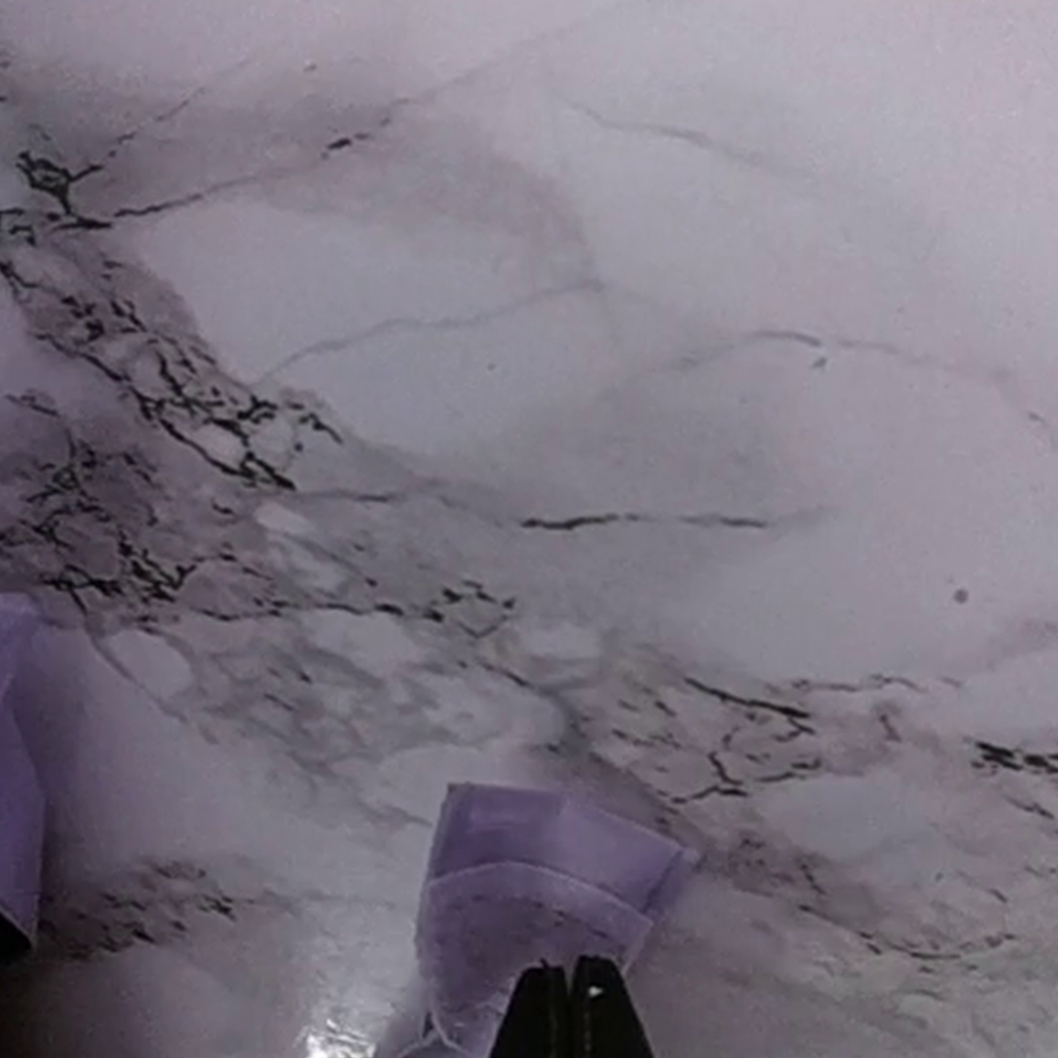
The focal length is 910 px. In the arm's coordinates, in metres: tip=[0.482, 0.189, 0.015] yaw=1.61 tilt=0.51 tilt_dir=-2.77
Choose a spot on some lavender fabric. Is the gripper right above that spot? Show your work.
Lavender fabric: at (542, 879)
Where the gripper would land: (574, 991)
Offset right in the image ~ -0.003 m
Offset up in the image ~ 0.014 m
Image right, in the arm's axes = (cos(yaw), sin(yaw)) = (cos(1.61), sin(1.61)) = (-0.039, 0.999)
Image up, in the arm's axes = (-sin(yaw), cos(yaw)) = (-0.999, -0.039)
Move = offset right * image right + offset up * image up = -0.003 * (-0.039, 0.999) + 0.014 * (-0.999, -0.039) = (-0.014, -0.004) m
New position = tip + move = (0.482, 0.189) + (-0.014, -0.004) = (0.468, 0.185) m
Length of the move = sqrt((-0.014)**2 + (-0.004)**2) = 0.015 m
Lined up (within 0.02 m)? 0.015 < 0.02, so yes
